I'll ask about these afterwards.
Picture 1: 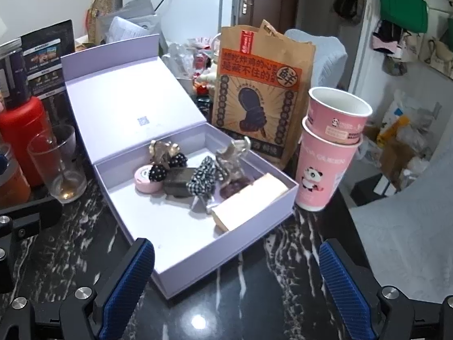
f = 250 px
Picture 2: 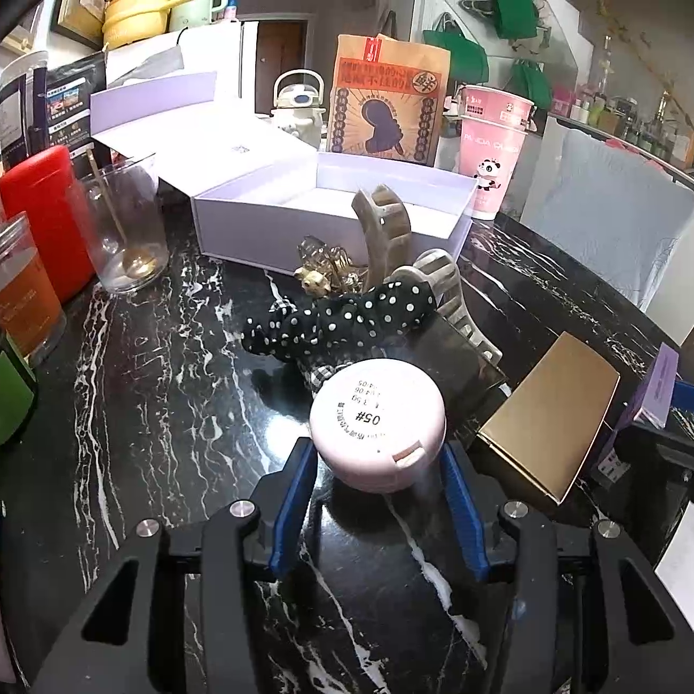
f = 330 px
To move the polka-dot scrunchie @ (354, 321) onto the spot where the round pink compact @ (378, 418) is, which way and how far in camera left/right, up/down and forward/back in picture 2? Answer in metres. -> Right: 0.010 metres, down: 0.037 metres and back: 0.030 metres
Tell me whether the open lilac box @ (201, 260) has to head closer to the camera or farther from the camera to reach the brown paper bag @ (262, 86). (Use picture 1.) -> Farther
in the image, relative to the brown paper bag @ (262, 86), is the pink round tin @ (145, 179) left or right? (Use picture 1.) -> Left
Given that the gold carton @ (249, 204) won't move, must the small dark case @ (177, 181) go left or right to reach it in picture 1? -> Right
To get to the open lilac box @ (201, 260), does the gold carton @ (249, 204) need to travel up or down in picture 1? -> Down
